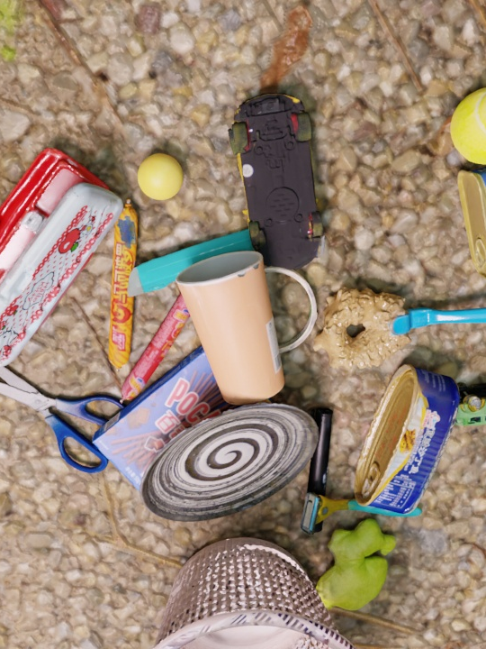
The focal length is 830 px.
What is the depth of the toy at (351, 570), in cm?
85.9
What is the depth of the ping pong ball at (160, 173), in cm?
72.7
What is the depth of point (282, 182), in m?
0.712
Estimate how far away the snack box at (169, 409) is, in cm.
79.7
